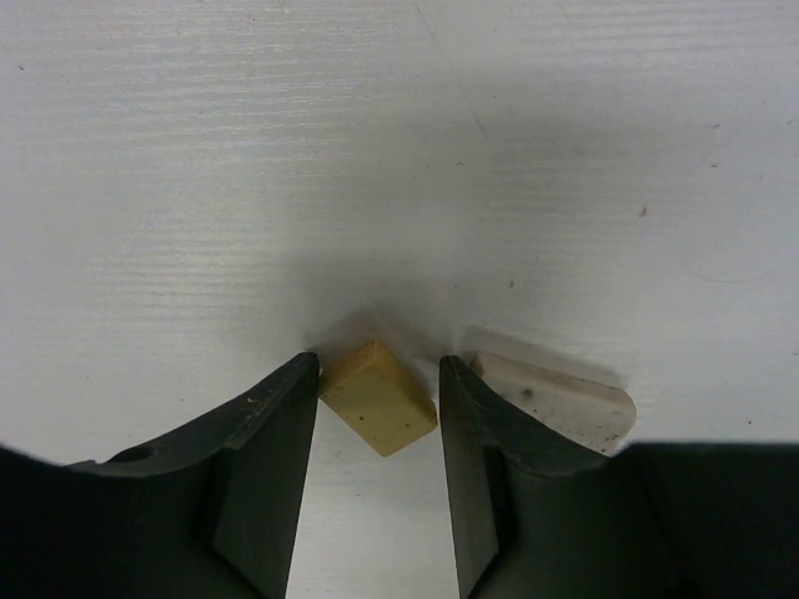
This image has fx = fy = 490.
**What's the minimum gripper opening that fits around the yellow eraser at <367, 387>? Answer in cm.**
~2.3 cm

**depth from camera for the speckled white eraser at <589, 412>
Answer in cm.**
~15.0 cm

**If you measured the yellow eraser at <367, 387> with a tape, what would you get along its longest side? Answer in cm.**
~3.4 cm

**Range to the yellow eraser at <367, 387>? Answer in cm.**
~13.9 cm

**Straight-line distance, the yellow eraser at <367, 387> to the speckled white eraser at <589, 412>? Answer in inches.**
~2.7 in

